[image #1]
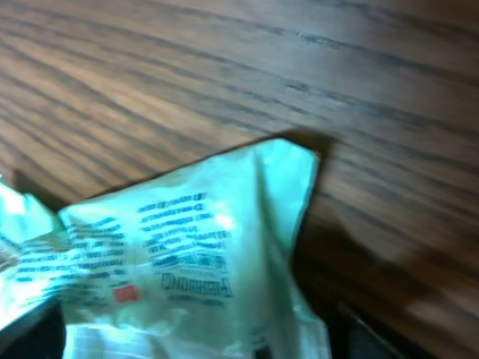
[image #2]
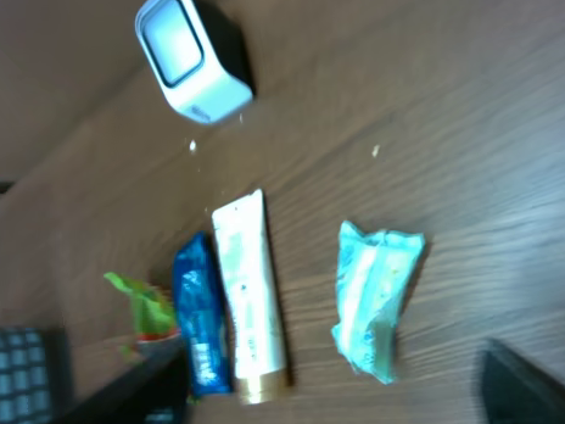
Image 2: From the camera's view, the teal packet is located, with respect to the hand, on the right.
